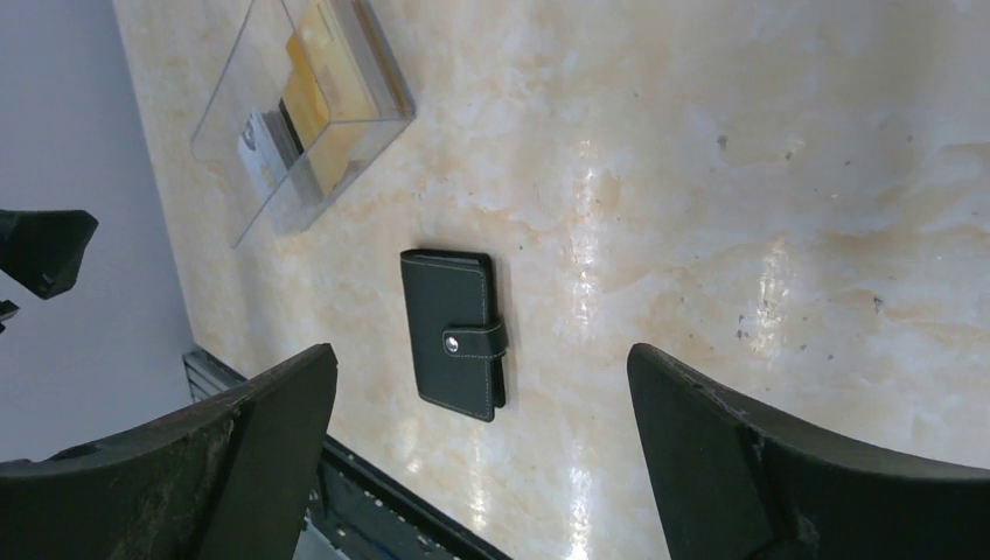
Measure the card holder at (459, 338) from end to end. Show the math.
Actual size ≈ 11.1 cm
Opposite edges: (447, 251), (468, 415)
Apparent size = √((468 - 447)² + (415 - 251)²) = 165 px
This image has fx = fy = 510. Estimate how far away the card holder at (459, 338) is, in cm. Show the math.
Depth = focal length · actual size / apparent size = 510 · 11.1 / 165 = 34.3 cm
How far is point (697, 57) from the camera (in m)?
0.205
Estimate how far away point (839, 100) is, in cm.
17.8
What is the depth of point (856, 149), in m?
0.178
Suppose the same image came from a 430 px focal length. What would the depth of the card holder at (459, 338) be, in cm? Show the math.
Depth = focal length · actual size / apparent size = 430 · 11.1 / 165 = 28.9 cm
